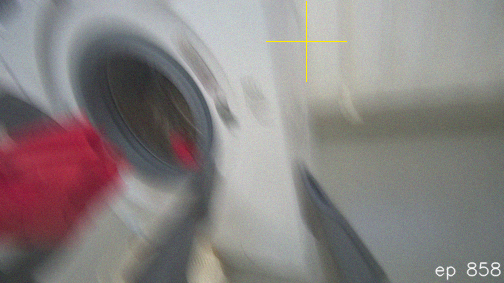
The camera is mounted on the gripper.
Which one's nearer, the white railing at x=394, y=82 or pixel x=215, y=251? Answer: Pixel x=215, y=251
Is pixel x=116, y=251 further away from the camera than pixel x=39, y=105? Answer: Yep
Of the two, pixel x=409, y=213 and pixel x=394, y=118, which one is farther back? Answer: Pixel x=394, y=118
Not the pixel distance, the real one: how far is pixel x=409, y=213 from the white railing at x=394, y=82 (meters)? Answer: 0.625 meters
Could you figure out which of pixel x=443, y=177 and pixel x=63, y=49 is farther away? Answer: Pixel x=443, y=177
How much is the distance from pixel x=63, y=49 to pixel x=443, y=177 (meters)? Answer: 1.086 meters
